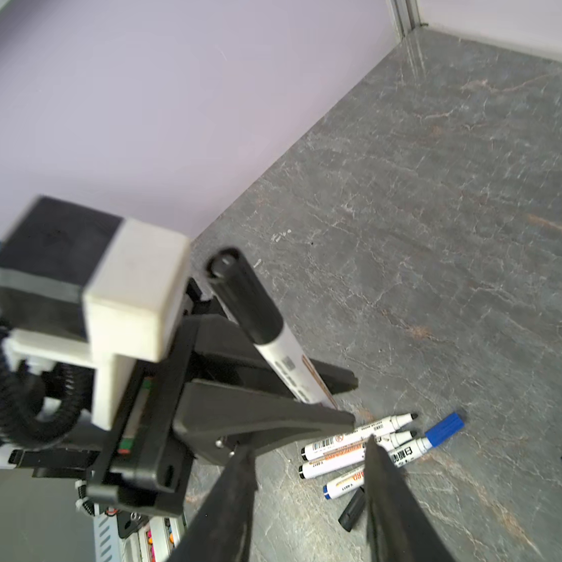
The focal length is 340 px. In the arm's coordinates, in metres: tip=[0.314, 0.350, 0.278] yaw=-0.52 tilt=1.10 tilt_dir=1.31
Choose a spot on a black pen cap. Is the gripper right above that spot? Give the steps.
Black pen cap: pixel (234, 281)
Spot straight below the gripper: (447, 489)
Gap right in the picture ≈ -0.008 m
Gap up in the picture ≈ 0.042 m
Picture right, in the arm's axes = (cos(yaw), sin(yaw)) = (cos(-0.52), sin(-0.52)) = (0.868, -0.497)
Picture up, in the arm's axes = (-sin(yaw), cos(yaw)) = (0.497, 0.868)
Move = gap right × picture right + gap up × picture up = -0.008 × (0.868, -0.497) + 0.042 × (0.497, 0.868) = (0.014, 0.040) m
Target = tip + move = (0.314, 0.350) + (0.014, 0.040) = (0.328, 0.390) m
Length of the move = √(0.014² + 0.040²) = 0.042 m
Lined up (within 0.02 m)? 0.042 ≥ 0.02, so no
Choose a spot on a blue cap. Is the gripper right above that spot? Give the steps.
Blue cap: pixel (452, 422)
Spot straight below the gripper: (447, 489)
Gap right in the picture ≈ 0.017 m
Gap up in the picture ≈ 0.048 m
Picture right, in the arm's axes = (cos(yaw), sin(yaw)) = (cos(-0.52), sin(-0.52)) = (0.868, -0.497)
Picture up, in the arm's axes = (-sin(yaw), cos(yaw)) = (0.497, 0.868)
Move = gap right × picture right + gap up × picture up = 0.017 × (0.868, -0.497) + 0.048 × (0.497, 0.868) = (0.039, 0.033) m
Target = tip + move = (0.314, 0.350) + (0.039, 0.033) = (0.353, 0.383) m
Length of the move = √(0.039² + 0.033²) = 0.051 m
Lined up (within 0.02 m)? 0.051 ≥ 0.02, so no
